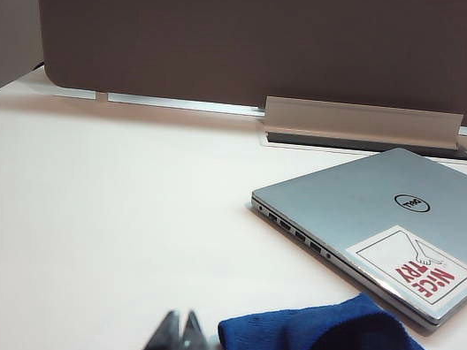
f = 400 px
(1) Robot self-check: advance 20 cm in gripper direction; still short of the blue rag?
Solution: no
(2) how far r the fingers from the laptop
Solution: ~40.6 cm
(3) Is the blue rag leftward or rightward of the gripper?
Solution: right
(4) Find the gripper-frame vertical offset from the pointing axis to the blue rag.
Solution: 13.9 cm down
